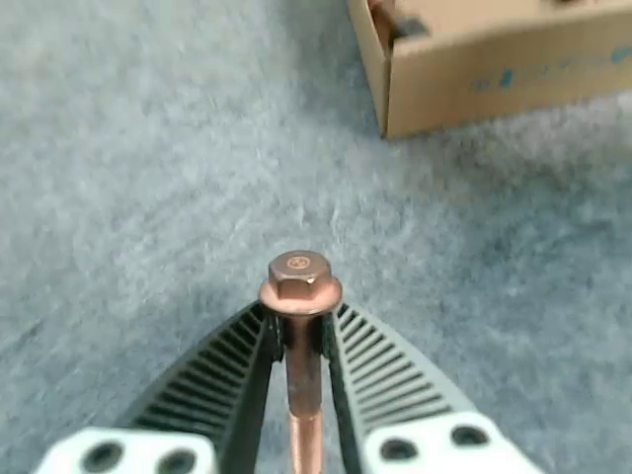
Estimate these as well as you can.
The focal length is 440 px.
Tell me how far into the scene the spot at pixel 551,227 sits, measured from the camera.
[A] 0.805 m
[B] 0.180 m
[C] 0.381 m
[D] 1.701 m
B
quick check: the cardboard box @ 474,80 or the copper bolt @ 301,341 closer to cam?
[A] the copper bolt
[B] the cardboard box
A
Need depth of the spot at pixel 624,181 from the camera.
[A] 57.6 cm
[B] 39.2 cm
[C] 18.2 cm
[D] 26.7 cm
C
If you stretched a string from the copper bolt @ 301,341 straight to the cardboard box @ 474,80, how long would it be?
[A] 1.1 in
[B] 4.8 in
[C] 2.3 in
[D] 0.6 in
B
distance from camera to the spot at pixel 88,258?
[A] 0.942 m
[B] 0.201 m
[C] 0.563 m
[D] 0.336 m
B
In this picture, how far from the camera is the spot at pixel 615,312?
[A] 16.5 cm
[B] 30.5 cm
A
